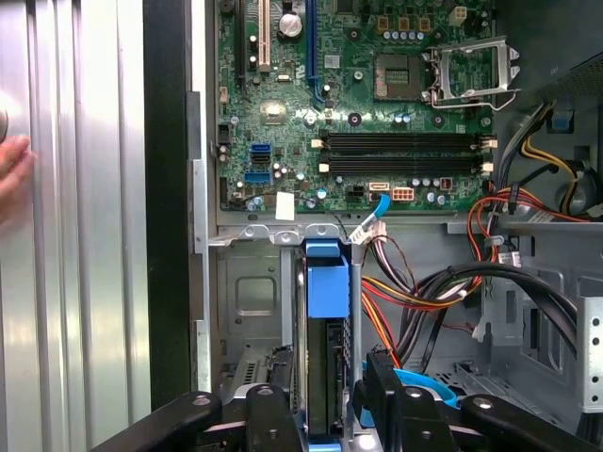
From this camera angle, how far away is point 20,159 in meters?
0.34

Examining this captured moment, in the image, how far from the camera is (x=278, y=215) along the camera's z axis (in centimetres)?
26.9

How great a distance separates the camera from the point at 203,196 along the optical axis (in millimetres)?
175

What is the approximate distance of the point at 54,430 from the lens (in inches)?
13.38

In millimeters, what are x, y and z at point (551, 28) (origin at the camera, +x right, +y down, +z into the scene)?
(181, -146, 267)

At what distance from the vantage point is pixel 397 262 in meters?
0.34

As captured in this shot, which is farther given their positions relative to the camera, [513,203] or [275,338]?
[275,338]

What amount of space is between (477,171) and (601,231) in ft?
0.42

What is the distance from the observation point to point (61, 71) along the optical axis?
13.17 inches

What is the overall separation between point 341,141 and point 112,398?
313 millimetres

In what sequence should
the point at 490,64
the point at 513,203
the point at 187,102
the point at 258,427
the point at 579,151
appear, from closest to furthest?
the point at 258,427, the point at 187,102, the point at 513,203, the point at 490,64, the point at 579,151

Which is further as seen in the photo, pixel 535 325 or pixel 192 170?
pixel 535 325

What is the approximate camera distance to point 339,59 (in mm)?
325

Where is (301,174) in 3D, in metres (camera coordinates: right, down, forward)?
(0.000, -0.048, 0.318)

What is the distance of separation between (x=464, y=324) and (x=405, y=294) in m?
0.12

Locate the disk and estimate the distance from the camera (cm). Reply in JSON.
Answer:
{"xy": [325, 378], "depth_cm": 19.3}

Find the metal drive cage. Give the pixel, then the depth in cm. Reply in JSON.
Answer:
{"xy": [246, 293], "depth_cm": 34.0}

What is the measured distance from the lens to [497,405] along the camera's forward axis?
105 mm

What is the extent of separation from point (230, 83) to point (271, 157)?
0.241ft
